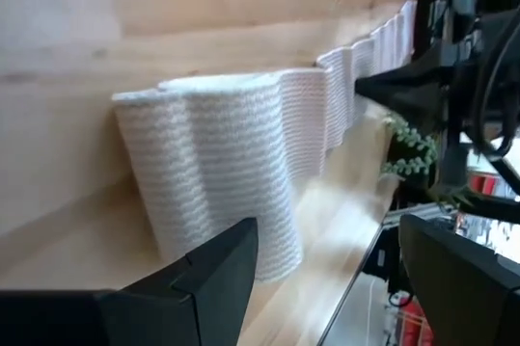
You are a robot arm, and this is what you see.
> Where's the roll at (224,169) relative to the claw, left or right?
It's left for the roll at (224,169).
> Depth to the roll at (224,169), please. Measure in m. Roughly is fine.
Roughly 0.11 m from the viewpoint.
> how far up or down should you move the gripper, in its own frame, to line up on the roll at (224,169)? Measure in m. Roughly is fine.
Roughly 0.02 m up.
